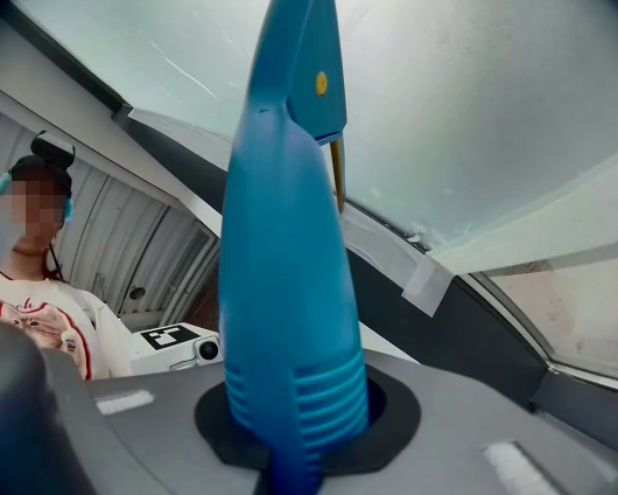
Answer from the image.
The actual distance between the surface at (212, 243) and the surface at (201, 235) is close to 23.0 cm.
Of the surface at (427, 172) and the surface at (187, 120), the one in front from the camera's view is the surface at (427, 172).
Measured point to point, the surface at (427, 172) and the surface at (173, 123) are 58.5 cm apart.
